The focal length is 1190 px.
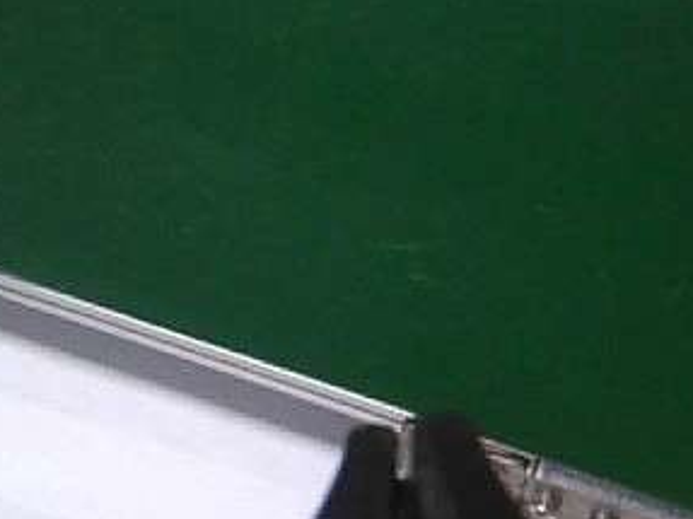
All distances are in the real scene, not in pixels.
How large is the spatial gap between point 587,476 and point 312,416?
107 mm

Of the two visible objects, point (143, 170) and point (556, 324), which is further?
point (143, 170)

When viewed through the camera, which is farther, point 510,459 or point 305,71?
point 305,71

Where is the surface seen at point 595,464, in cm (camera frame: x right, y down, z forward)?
(6.1, 5.0, 29.1)

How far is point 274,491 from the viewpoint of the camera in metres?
0.364

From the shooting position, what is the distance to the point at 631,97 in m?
0.328

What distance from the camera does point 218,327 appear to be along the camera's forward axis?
0.309 metres

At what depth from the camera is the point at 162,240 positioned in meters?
0.318

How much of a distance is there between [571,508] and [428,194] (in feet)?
0.292

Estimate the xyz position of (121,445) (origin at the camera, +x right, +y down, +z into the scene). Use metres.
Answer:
(-0.068, 0.056, 0.371)

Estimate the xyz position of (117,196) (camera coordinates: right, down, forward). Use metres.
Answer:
(-0.062, -0.017, 0.323)

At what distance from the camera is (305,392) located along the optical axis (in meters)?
0.306

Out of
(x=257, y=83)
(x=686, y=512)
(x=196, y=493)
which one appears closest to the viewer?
(x=686, y=512)

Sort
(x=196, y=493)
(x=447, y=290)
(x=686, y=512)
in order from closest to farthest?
1. (x=686, y=512)
2. (x=447, y=290)
3. (x=196, y=493)

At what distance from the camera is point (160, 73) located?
1.106 ft

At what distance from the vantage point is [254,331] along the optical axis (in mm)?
308

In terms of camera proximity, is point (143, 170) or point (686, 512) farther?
point (143, 170)

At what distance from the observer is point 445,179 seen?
321mm

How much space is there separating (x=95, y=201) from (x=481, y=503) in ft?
0.799

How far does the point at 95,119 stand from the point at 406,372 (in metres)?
0.113

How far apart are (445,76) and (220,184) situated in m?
0.070

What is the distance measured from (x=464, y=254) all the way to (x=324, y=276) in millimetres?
37

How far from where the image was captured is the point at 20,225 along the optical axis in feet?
1.053
